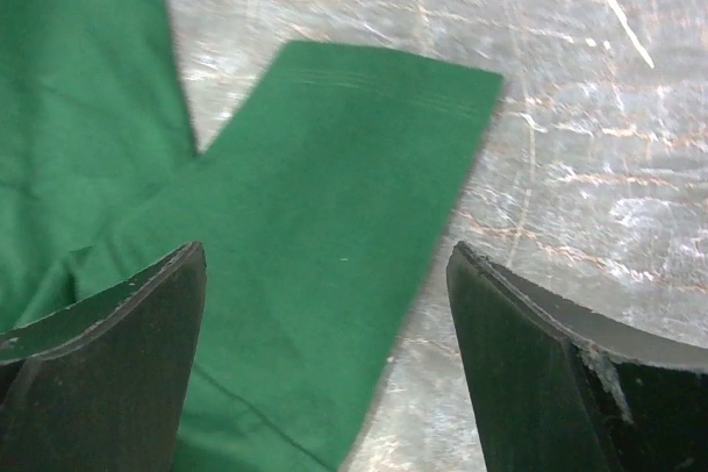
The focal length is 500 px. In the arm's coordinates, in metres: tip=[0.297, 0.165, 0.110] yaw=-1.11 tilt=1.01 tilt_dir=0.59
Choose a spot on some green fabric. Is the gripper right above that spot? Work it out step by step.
Green fabric: pixel (27, 180)
Going straight down, the gripper lands at: (366, 250)
Offset right in the picture ≈ -0.190 m
Offset up in the picture ≈ 0.037 m
Picture right, in the arm's axes = (cos(yaw), sin(yaw)) = (cos(-1.11), sin(-1.11)) = (0.445, -0.896)
Picture up, in the arm's axes = (-sin(yaw), cos(yaw)) = (0.896, 0.445)
Move = offset right · picture right + offset up · picture up = -0.190 · (0.445, -0.896) + 0.037 · (0.896, 0.445) = (-0.051, 0.187) m
Target = tip + move = (0.297, 0.165) + (-0.051, 0.187) = (0.246, 0.352) m
Length of the move = √((-0.051)² + 0.187²) = 0.194 m
Lined up (within 0.02 m)? 0.194 ≥ 0.02, so no
